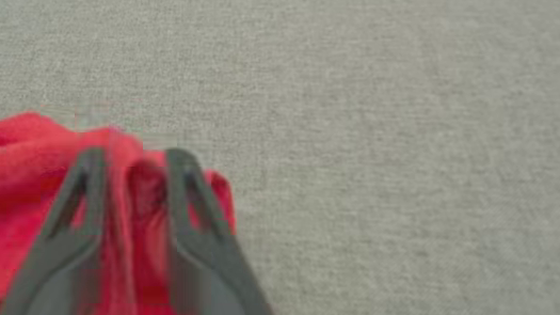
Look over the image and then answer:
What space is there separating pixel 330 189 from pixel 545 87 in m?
0.10

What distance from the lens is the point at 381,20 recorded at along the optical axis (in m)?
0.25

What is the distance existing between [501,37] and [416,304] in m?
0.13

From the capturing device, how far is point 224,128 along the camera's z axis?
0.631 ft

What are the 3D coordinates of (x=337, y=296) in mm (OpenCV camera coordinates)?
(15, 38, 153)

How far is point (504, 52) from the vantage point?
0.759 ft

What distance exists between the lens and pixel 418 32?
23.9cm

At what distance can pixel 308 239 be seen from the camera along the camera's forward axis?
164 mm

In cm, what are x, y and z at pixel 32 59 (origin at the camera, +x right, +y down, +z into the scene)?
(-11.0, -4.5, 21.6)

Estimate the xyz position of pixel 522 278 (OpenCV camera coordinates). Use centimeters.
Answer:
(6.4, 3.2, 16.3)

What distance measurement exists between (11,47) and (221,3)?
104 mm

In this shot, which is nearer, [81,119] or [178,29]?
[81,119]

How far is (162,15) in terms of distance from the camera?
0.805ft

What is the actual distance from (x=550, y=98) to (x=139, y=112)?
5.86 inches

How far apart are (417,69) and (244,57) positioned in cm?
6.7

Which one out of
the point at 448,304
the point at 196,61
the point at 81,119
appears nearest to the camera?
the point at 448,304

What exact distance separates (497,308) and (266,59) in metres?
0.12

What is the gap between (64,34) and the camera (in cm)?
23.1

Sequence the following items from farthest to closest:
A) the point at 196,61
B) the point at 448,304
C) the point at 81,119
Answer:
the point at 196,61
the point at 81,119
the point at 448,304

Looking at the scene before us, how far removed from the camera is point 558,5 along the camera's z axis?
0.855 feet

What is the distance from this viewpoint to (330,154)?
0.19 metres
